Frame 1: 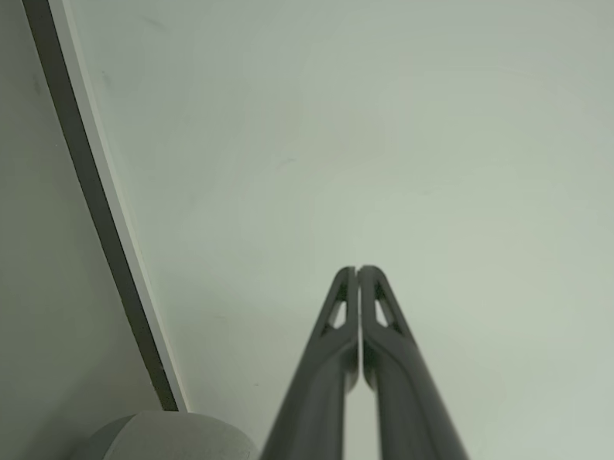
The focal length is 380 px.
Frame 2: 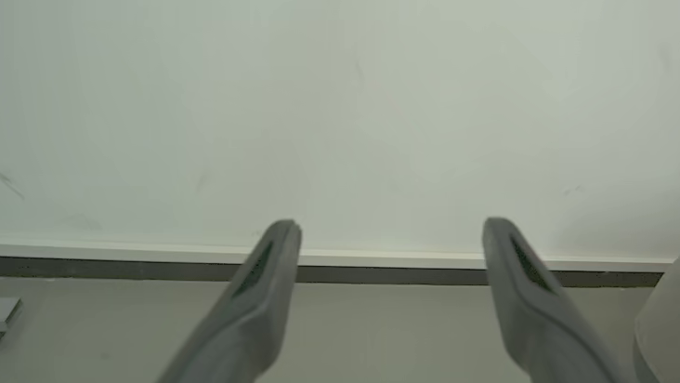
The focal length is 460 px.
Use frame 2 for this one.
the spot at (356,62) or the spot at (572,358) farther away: The spot at (356,62).
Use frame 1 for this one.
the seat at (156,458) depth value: 61.7 cm.
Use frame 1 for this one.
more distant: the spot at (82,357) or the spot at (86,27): The spot at (82,357).
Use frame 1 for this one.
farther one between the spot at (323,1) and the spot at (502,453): The spot at (502,453).
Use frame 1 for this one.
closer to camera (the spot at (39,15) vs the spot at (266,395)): The spot at (39,15).
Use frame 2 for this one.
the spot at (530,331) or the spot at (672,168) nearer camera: The spot at (530,331).
